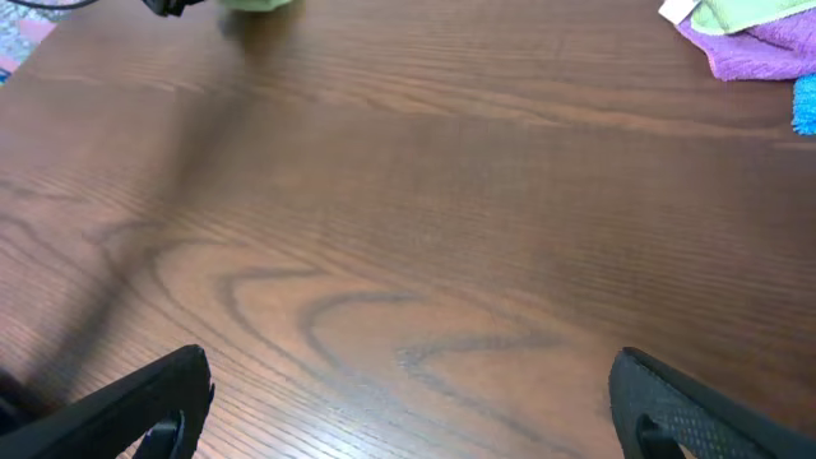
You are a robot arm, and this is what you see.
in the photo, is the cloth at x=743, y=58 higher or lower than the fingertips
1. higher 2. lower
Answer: 1.
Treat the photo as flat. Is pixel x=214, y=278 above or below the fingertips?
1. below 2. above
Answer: 2.
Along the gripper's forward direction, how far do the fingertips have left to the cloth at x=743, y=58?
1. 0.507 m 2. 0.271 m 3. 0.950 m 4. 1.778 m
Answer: 2.
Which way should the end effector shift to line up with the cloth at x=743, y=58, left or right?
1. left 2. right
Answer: 2.
